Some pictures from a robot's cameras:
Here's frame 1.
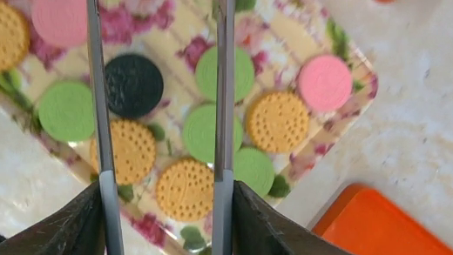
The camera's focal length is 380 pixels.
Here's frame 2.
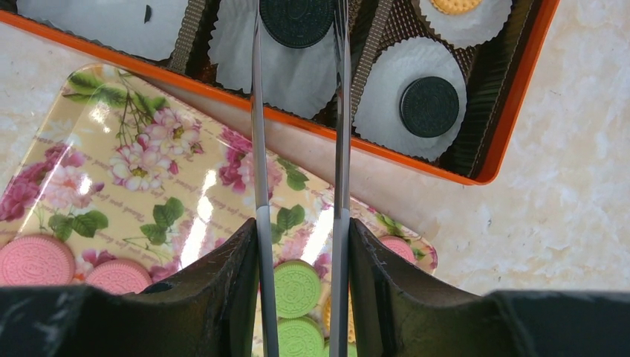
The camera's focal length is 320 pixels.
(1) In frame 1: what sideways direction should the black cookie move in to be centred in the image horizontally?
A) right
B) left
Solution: A
